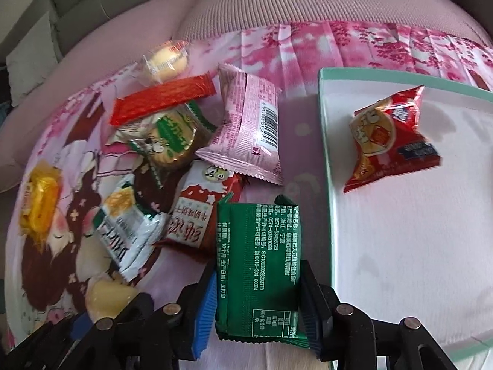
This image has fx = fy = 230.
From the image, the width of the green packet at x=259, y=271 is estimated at 0.039 m.
